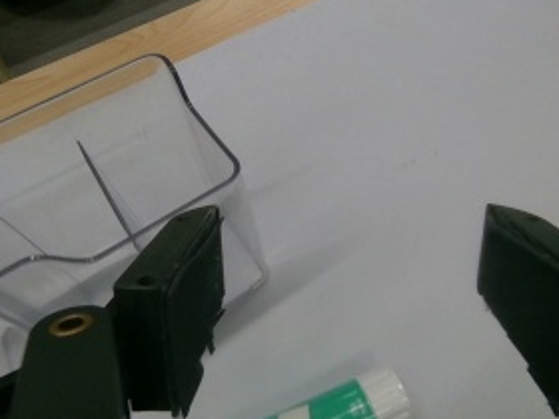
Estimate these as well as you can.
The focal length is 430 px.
Compared with the spot at pixel column 416, row 156, the spot at pixel column 36, row 64 is farther from the lens by 1.099m.
Depth-wise, of the spot at pixel column 482, row 126 and the spot at pixel column 310, row 410, the nearer is the spot at pixel column 310, row 410.
The scene depth at the spot at pixel column 310, row 154 is 0.265m.
